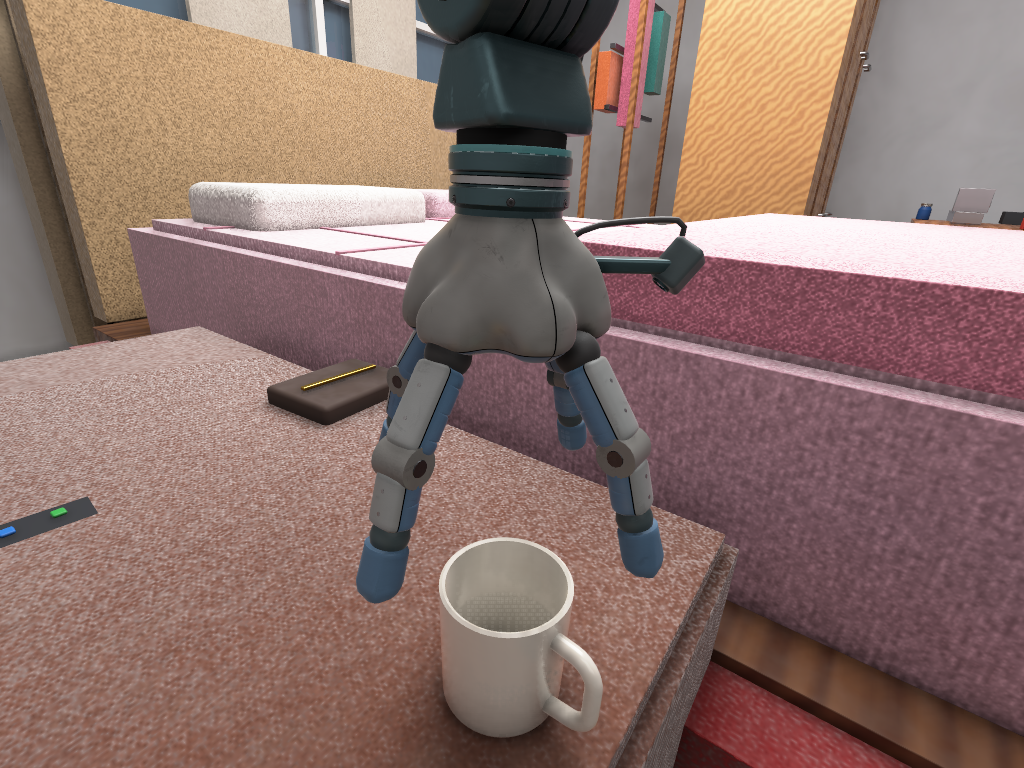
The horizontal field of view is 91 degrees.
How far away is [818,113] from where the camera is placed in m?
2.22

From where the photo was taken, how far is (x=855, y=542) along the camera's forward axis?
0.57 metres

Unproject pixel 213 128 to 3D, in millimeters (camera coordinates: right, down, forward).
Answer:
(-1087, -930, 1833)

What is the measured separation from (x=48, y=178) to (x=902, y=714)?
8.360 feet

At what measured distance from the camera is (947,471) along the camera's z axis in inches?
19.62

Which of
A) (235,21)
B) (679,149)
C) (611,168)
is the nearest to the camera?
(235,21)

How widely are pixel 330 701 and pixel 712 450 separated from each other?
0.49 metres

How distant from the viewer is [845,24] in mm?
2084

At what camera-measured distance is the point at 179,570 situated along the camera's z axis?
1.501 feet

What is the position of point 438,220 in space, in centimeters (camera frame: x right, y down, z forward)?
(-27.7, -61.6, 189.7)

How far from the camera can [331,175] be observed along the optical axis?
2.26 meters

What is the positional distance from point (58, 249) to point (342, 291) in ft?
5.04

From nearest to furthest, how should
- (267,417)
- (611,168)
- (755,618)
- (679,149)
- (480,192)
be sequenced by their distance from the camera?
(480,192)
(755,618)
(267,417)
(679,149)
(611,168)

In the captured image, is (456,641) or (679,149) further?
(679,149)

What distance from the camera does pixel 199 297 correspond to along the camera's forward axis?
134.9 cm

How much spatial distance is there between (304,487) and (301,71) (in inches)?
82.50

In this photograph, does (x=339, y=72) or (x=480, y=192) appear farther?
(x=339, y=72)

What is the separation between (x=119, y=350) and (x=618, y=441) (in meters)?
1.11

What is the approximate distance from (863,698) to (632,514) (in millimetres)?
534

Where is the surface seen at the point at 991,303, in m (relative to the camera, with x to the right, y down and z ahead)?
(0.452, -0.076, 0.475)

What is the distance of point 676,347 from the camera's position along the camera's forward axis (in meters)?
0.63

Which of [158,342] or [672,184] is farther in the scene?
[672,184]

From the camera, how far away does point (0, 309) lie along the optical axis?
184.5cm
